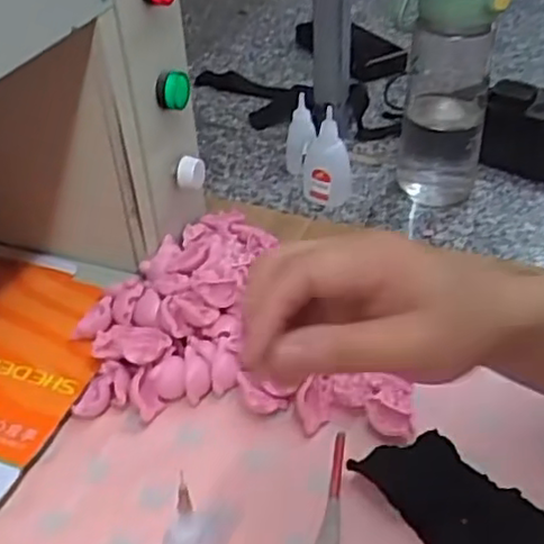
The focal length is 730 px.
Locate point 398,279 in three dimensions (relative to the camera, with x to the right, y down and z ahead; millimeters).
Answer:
(50, 3, 290)

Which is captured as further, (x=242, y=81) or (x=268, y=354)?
(x=242, y=81)

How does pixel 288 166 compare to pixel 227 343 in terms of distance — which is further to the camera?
pixel 288 166

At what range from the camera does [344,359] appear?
28.9 centimetres

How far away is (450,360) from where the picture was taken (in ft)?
0.98

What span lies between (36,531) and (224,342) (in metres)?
0.16

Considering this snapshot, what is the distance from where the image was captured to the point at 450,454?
0.45 m

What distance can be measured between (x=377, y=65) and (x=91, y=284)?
1.500 ft

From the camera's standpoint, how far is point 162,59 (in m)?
0.51

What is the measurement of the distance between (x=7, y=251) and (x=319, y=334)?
39.4 centimetres

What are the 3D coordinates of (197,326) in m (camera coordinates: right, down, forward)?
(-0.051, 0.037, 0.499)

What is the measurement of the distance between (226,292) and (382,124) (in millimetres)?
362

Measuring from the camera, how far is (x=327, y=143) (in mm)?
642

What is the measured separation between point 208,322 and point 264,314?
0.22 metres

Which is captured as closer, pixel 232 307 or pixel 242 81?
pixel 232 307

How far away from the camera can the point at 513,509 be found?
1.381 feet

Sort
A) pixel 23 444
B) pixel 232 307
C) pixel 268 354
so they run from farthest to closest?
pixel 232 307 > pixel 23 444 > pixel 268 354

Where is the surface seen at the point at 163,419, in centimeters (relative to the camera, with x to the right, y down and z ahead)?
(-7.0, 9.6, 47.8)

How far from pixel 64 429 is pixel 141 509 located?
0.08 meters

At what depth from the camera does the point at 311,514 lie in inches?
16.84

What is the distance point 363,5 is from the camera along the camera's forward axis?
39.45 inches

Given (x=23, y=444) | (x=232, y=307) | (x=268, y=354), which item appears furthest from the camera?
(x=232, y=307)

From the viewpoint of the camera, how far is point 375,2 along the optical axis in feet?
3.31
